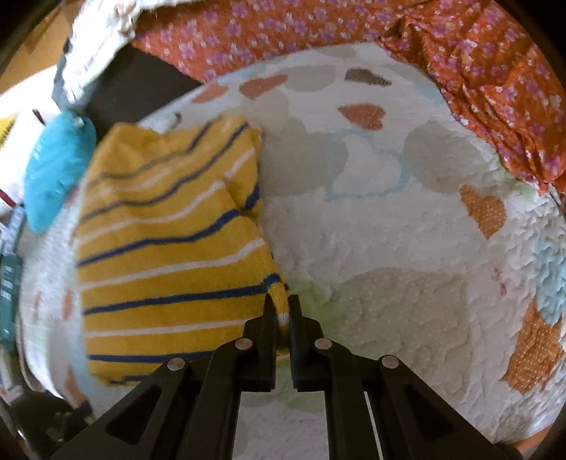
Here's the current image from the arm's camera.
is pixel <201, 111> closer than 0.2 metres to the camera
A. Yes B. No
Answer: B
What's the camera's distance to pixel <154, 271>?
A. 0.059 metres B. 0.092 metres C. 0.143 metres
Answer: C
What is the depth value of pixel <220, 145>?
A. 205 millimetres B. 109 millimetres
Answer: A
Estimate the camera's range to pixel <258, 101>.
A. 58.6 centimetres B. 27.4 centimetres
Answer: B
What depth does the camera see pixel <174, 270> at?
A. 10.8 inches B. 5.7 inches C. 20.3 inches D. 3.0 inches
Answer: B
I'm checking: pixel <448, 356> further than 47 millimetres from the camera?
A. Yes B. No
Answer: A
